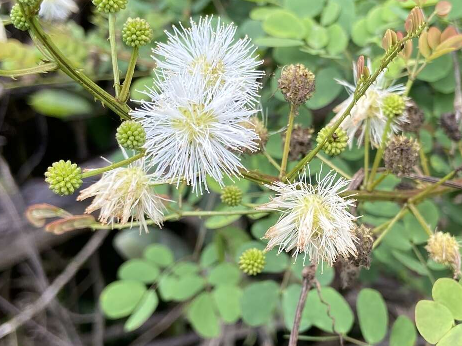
Q: distance between the white puffball flower at (x=196, y=129) and the green stem at (x=114, y=52)? In m, please. Leave out the unit.
A: 0.020
Q: How far does point (x=164, y=119) sit from point (x=149, y=2)? In m, please. Leave out the unit.
A: 0.118
Q: Tell me the distance between the camera and the green stem at (x=114, y=52). In m, please. Leave out the unit.
A: 0.131
